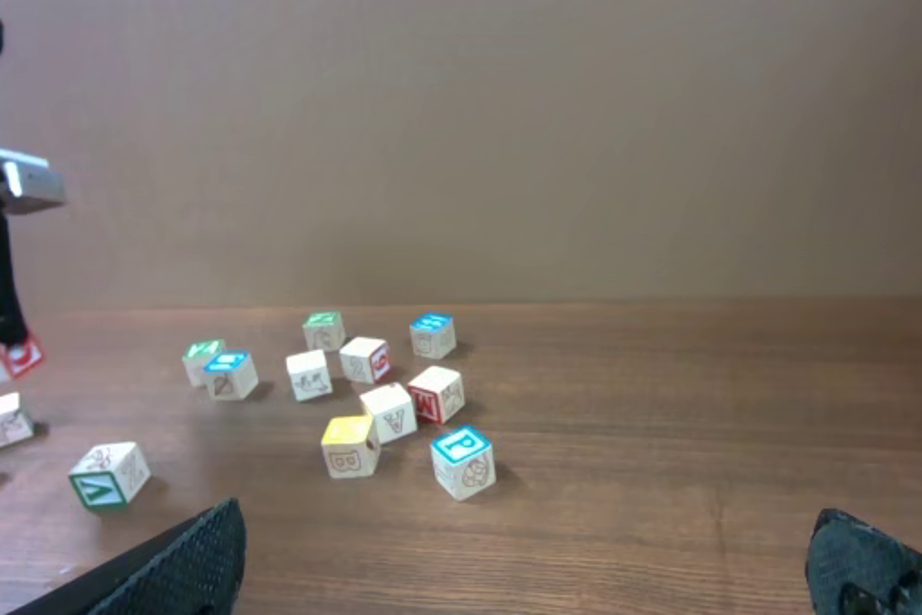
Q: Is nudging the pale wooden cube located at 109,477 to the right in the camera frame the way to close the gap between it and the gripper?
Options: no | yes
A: yes
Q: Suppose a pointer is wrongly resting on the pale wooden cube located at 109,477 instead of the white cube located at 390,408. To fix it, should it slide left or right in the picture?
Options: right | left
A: right
